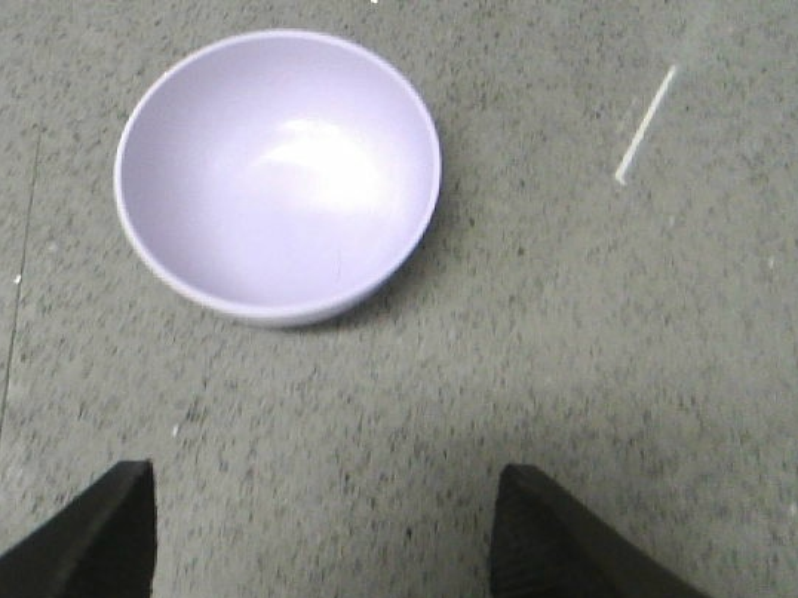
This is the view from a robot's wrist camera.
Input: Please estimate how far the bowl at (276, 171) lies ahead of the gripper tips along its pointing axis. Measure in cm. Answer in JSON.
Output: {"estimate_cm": 25.3}
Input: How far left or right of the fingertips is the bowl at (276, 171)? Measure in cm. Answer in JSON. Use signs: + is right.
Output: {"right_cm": -2.3}
